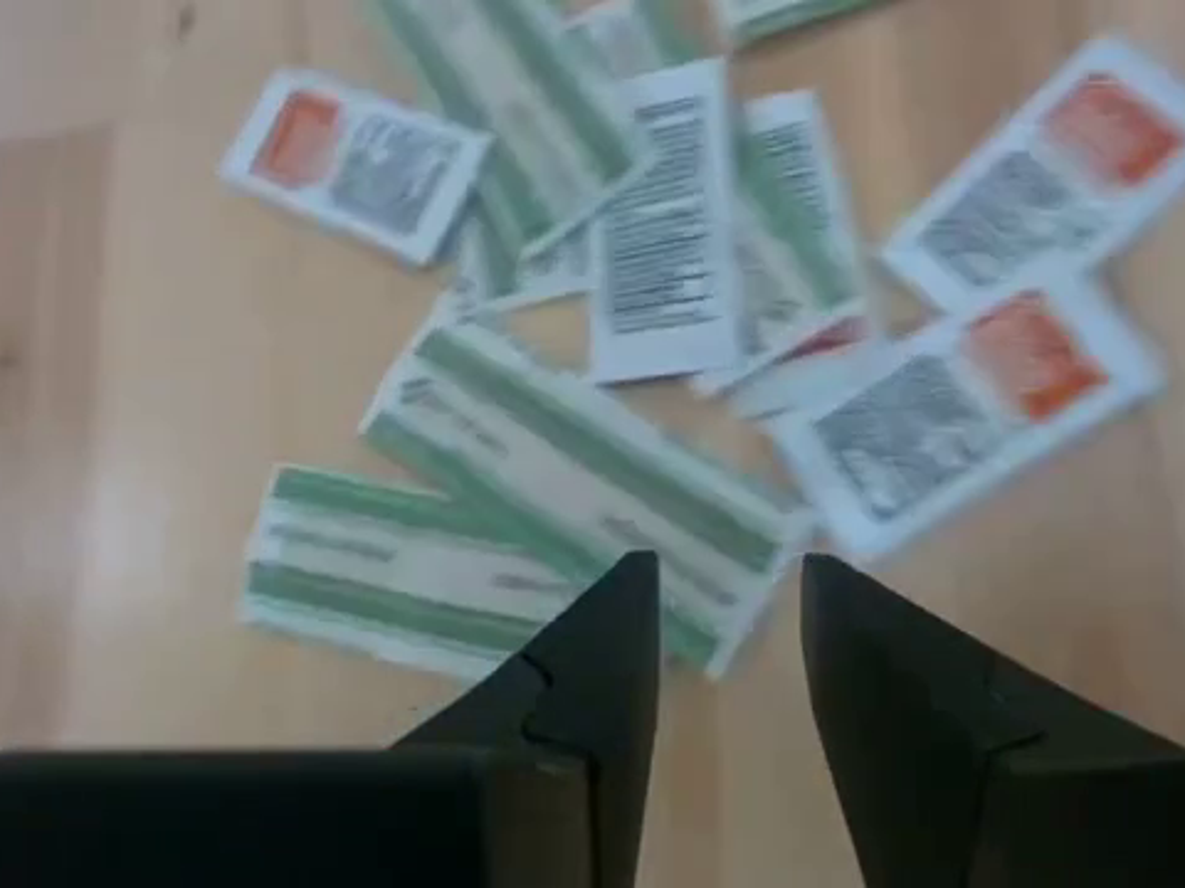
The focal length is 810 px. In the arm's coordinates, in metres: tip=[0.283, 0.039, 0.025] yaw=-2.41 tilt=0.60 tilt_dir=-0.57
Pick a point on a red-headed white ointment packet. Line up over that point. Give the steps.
Red-headed white ointment packet: at (1117, 134)
Spot straight below the gripper: (753, 591)
Gap right in the image ≈ 0.070 m
Gap up in the image ≈ 0.084 m
Image right, in the arm's axes = (cos(yaw), sin(yaw)) = (cos(-2.41), sin(-2.41)) = (-0.744, -0.668)
Image up, in the arm's axes = (-sin(yaw), cos(yaw)) = (0.668, -0.744)
Move = gap right · image right + gap up · image up = 0.070 · (-0.744, -0.668) + 0.084 · (0.668, -0.744) = (0.004, -0.109) m
Goal = tip + move = (0.283, 0.039) + (0.004, -0.109) = (0.287, -0.070) m
Distance to move = √(0.004² + (-0.109)²) = 0.109 m
Already lined up (within 0.02 m)? 0.109 ≥ 0.02, so no
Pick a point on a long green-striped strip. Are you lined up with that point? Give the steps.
Long green-striped strip: at (482, 378)
Spot straight below the gripper: (753, 591)
Gap right in the image ≈ -0.054 m
Gap up in the image ≈ 0.043 m
Image right, in the arm's axes = (cos(yaw), sin(yaw)) = (cos(-2.41), sin(-2.41)) = (-0.744, -0.668)
Image up, in the arm's axes = (-sin(yaw), cos(yaw)) = (0.668, -0.744)
Move = gap right · image right + gap up · image up = -0.054 · (-0.744, -0.668) + 0.043 · (0.668, -0.744) = (0.069, 0.004) m
Goal = tip + move = (0.283, 0.039) + (0.069, 0.004) = (0.352, 0.043) m
Distance to move = √(0.069² + 0.004²) = 0.069 m
Lined up (within 0.02 m)? 0.069 ≥ 0.02, so no
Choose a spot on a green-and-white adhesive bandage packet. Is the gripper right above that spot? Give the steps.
Green-and-white adhesive bandage packet: at (532, 445)
Spot straight below the gripper: (753, 591)
Gap right in the image ≈ -0.043 m
Gap up in the image ≈ 0.030 m
Image right, in the arm's axes = (cos(yaw), sin(yaw)) = (cos(-2.41), sin(-2.41)) = (-0.744, -0.668)
Image up, in the arm's axes = (-sin(yaw), cos(yaw)) = (0.668, -0.744)
Move = gap right · image right + gap up · image up = -0.043 · (-0.744, -0.668) + 0.030 · (0.668, -0.744) = (0.052, 0.006) m
Goal = tip + move = (0.283, 0.039) + (0.052, 0.006) = (0.335, 0.045) m
Distance to move = √(0.052² + 0.006²) = 0.052 m
Lined up (within 0.02 m)? 0.052 ≥ 0.02, so no
